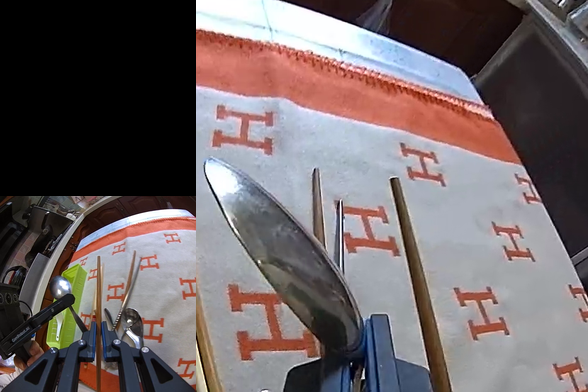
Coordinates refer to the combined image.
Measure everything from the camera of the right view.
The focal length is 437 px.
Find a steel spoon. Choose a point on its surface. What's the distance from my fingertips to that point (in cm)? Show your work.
Where the fingertips would meet: pixel (347, 333), depth: about 13.1 cm
Steel spoon: pixel (279, 251), depth: about 9.7 cm
Ahead = object depth - fingertip depth = 9.7 - 13.1 = -3.4 cm
Right of the fingertips: about -1.5 cm
Down from the fingertips: about -2.8 cm
Total distance = sqrt(ahead^2 + right^2 + down^2) = sqrt((-3.4)^2 + (-1.5)^2 + (-2.8)^2) = 4.7 cm
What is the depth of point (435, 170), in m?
0.41
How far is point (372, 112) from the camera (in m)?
0.42
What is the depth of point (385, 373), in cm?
9.7
